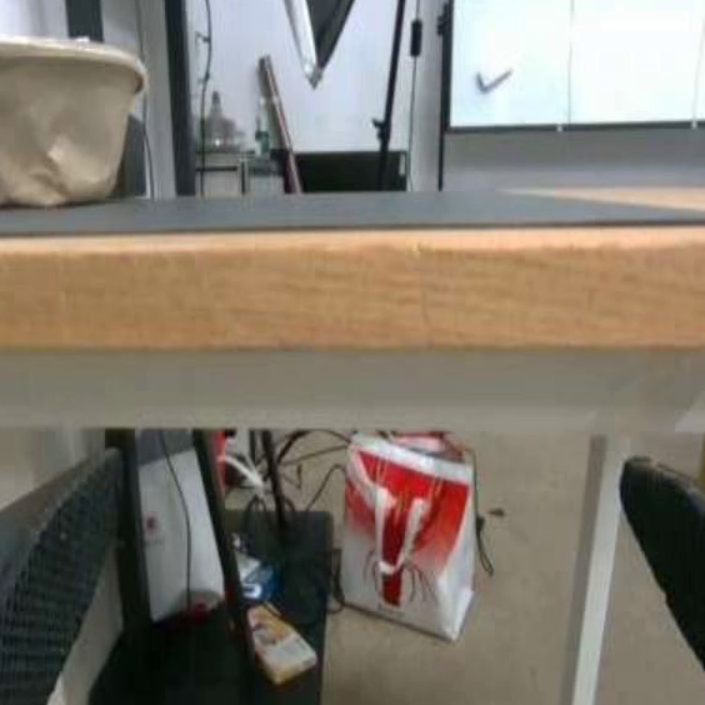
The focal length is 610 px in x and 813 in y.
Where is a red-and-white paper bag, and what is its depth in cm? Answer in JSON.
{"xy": [408, 548], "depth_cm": 133.6}
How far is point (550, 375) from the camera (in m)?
0.170
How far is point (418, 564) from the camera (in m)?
1.335
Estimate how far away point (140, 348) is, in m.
0.158
